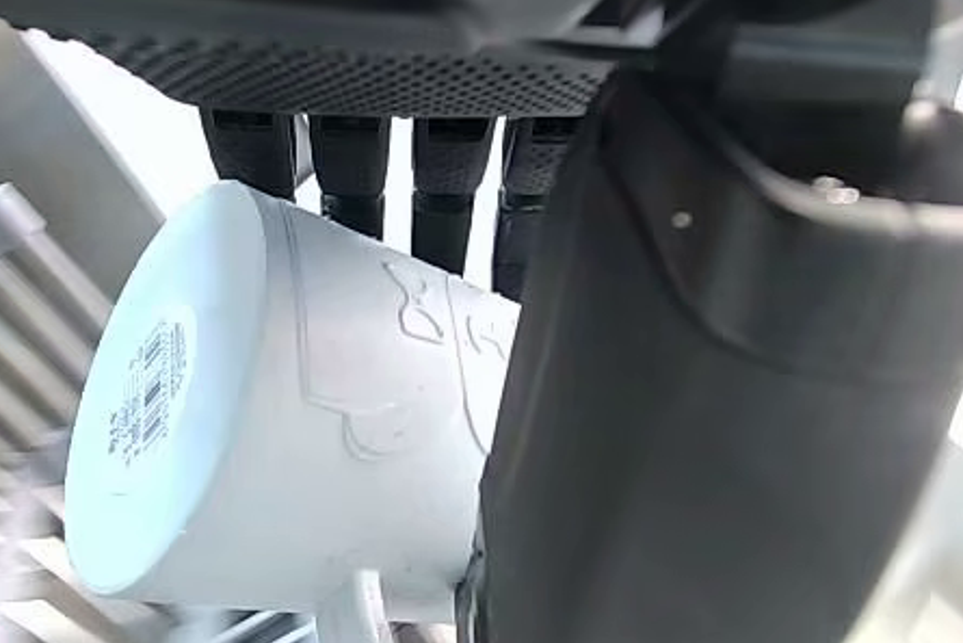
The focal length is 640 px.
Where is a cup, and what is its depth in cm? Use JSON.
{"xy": [271, 423], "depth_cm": 8.3}
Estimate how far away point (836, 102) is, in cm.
4.7
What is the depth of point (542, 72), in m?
0.07
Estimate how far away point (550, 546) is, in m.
0.06
